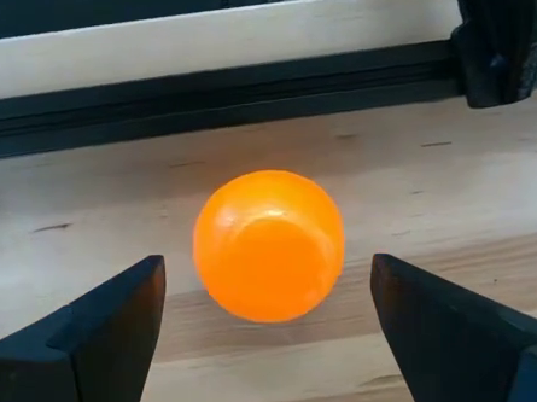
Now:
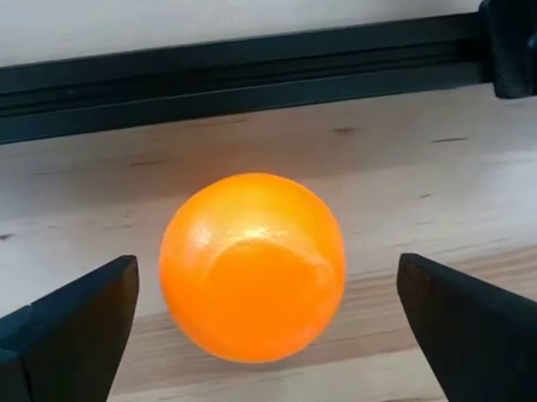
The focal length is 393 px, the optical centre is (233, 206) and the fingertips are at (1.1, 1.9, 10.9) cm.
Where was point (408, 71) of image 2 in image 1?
[395, 87]
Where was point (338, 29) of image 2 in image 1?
[337, 55]
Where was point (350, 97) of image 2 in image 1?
[349, 108]
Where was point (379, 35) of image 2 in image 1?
[370, 59]
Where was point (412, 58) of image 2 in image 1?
[397, 77]
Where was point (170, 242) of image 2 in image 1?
[200, 227]
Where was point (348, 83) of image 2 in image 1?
[347, 98]
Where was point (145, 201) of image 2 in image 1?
[179, 195]
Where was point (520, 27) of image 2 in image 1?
[485, 50]
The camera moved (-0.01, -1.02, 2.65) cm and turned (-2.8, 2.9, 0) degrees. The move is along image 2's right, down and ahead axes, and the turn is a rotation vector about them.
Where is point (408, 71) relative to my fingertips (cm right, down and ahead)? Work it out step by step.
Match in image 1: (395, 87)
Lens distortion: small
Without the rotation = (395, 87) rotated by (2.8, -2.9, 0) degrees = (375, 68)
Parallax in x = 375 - 408 = -33 px
Pixels from centre = 375 - 233 = 142 px
Depth = (focal length · move right - pixels from centre · move ahead) / parallax = (393 · (-0.01) - 142 · 2.65) / (-33) = (-3.93 - 376.3) / (-33) = -380.23 / (-33) = 11.5 cm
Right of the camera = (x - centre x) · depth / focal length = (408 - 233) · 11.5 / 393 = 5.1 cm
Down from the camera = (y - centre y) · depth / focal length = (71 - 206) · 11.5 / 393 = -4.0 cm
Offset = (right, down, depth) - fingertips = (5.1, -4.0, 11.5) - (1.1, 1.9, 10.9) = (4.0, -5.9, 0.6) cm
Would the fingertips close on that exact spot? no
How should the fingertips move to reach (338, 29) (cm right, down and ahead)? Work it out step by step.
Match in image 1: (337, 55)
Lens distortion: small
Without the rotation = (337, 55) rotated by (2.8, -2.9, 0) degrees = (318, 35)
Parallax in x = 318 - 338 = -20 px
Pixels from centre = 318 - 233 = 85 px
Depth = (focal length · move right - pixels from centre · move ahead) / parallax = (393 · (-0.01) - 85 · 2.65) / (-20) = (-3.93 - 225.25) / (-20) = -229.18 / (-20) = 11.5 cm
Right of the camera = (x - centre x) · depth / focal length = (338 - 233) · 11.5 / 393 = 3.1 cm
Down from the camera = (y - centre y) · depth / focal length = (29 - 206) · 11.5 / 393 = -5.2 cm
Offset = (right, down, depth) - fingertips = (3.1, -5.2, 11.5) - (1.1, 1.9, 10.9) = (2.0, -7.1, 0.6) cm
Would the fingertips close on that exact spot? no
